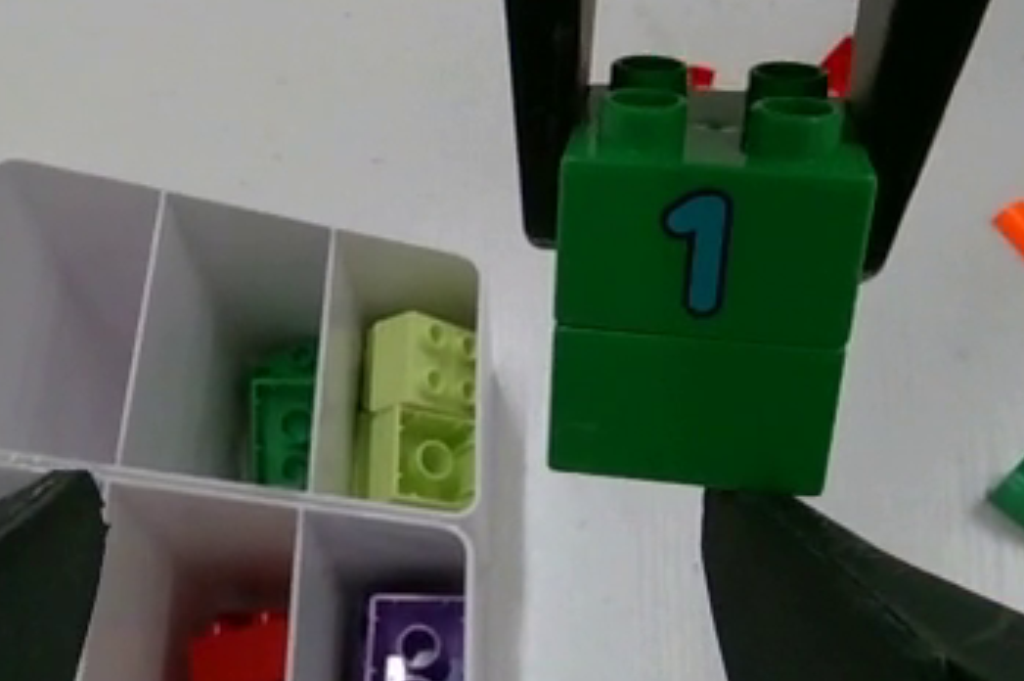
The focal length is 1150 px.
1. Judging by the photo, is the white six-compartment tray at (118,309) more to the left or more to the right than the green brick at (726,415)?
Left
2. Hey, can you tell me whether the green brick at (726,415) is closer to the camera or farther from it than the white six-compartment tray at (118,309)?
Closer
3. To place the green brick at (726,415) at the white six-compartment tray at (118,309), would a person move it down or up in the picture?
Up
